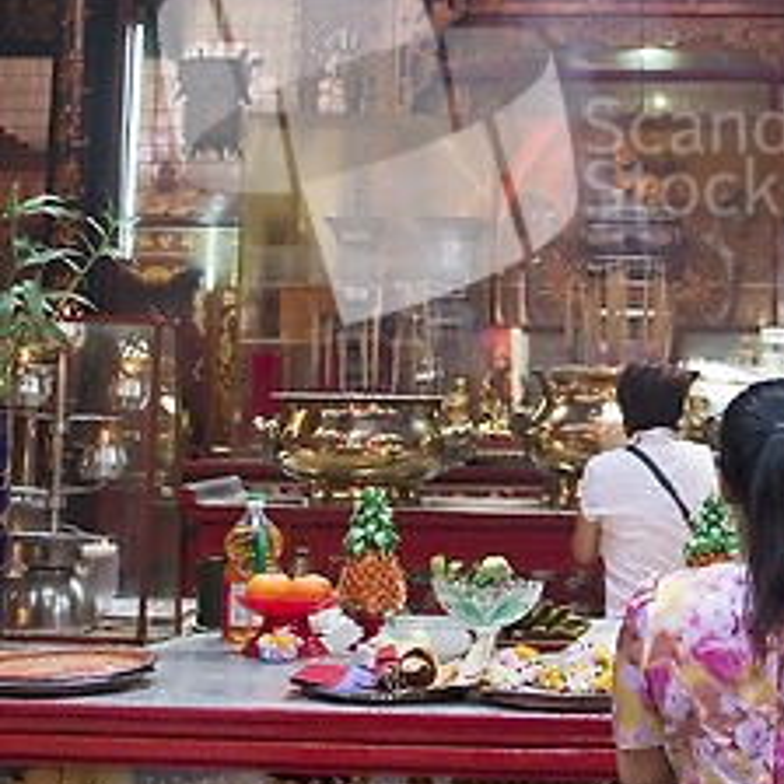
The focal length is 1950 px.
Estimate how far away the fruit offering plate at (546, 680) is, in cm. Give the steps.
Edge pixels: (485, 675), (612, 679)
Physical size ≈ 16.4 cm
Size in pixels = √((612 - 485)² + (679 - 675)²) = 127 px
Distance from the camera = focal length · physical size / size in pixels = 1950 · 16.4 / 127 = 251.8 cm
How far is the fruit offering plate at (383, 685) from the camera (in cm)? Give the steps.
Edge pixels: (291, 677), (472, 691)
Physical size ≈ 23.3 cm
Size in pixels = √((472 - 291)² + (691 - 677)²) = 182 px
Distance from the camera = focal length · physical size / size in pixels = 1950 · 23.3 / 182 = 249.6 cm
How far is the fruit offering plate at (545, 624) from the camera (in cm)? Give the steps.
Edge pixels: (500, 644), (590, 619)
Physical size ≈ 14.0 cm
Size in pixels = √((590 - 500)² + (644 - 619)²) = 93 px
Distance from the camera = focal length · physical size / size in pixels = 1950 · 14.0 / 93 = 293.5 cm
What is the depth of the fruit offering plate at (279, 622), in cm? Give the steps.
Edge pixels: (241, 648), (321, 645)
Physical size ≈ 11.9 cm
Size in pixels = √((321 - 241)² + (648 - 645)²) = 80 px
Distance from the camera = focal length · physical size / size in pixels = 1950 · 11.9 / 80 = 290.1 cm
